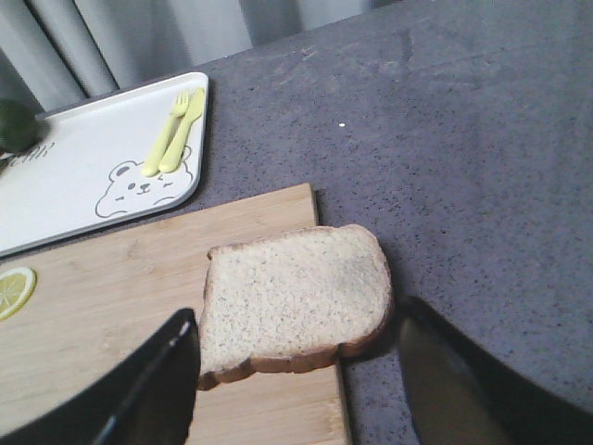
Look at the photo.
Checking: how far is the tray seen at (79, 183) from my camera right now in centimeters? It's roughly 55.6cm from the lens.
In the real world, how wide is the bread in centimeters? It measures about 13.4cm.
